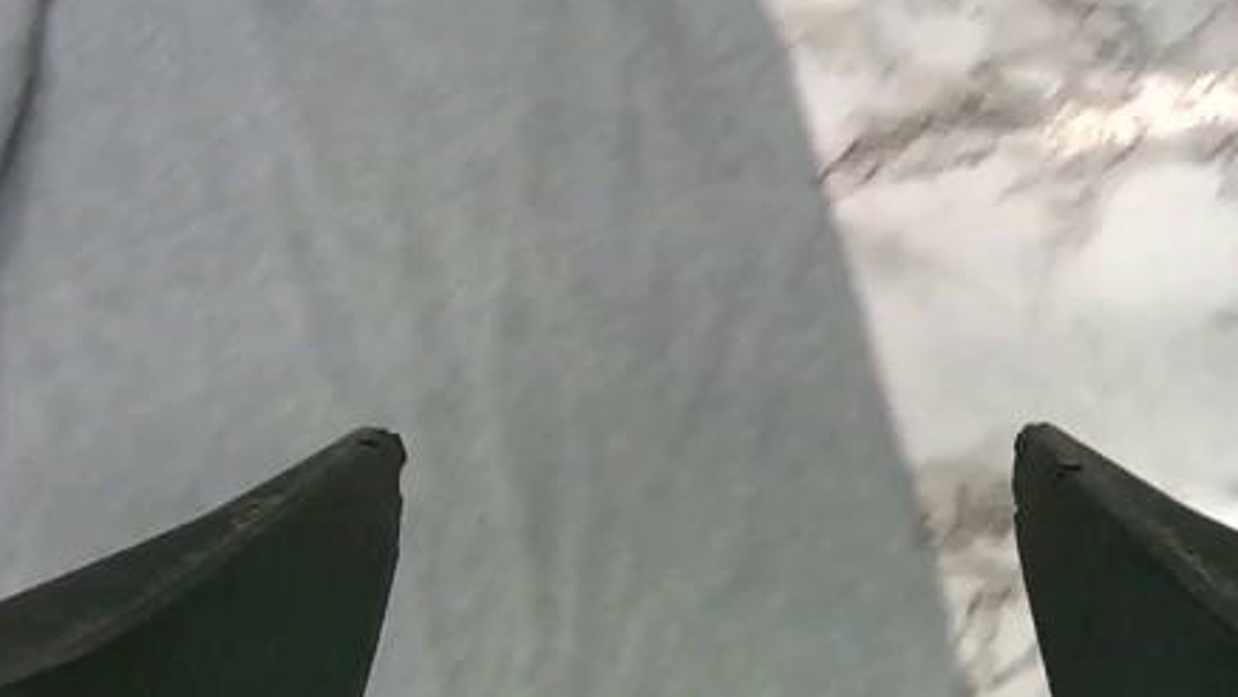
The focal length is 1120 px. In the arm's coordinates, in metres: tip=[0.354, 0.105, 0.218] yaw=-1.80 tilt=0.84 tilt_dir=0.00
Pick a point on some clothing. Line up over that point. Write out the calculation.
Clothing: pixel (321, 83)
Where the gripper would land: (885, 330)
Offset right in the image ≈ -0.193 m
Offset up in the image ≈ 0.083 m
Image right, in the arm's axes = (cos(yaw), sin(yaw)) = (cos(-1.80), sin(-1.80)) = (-0.227, -0.974)
Image up, in the arm's axes = (-sin(yaw), cos(yaw)) = (0.974, -0.227)
Move = offset right × image right + offset up × image up = -0.193 × (-0.227, -0.974) + 0.083 × (0.974, -0.227) = (0.125, 0.169) m
Goal = tip + move = (0.354, 0.105) + (0.125, 0.169) = (0.479, 0.274) m
Length of the move = √(0.125² + 0.169²) = 0.210 m
Already lined up (within 0.02 m)? 0.210 ≥ 0.02, so no
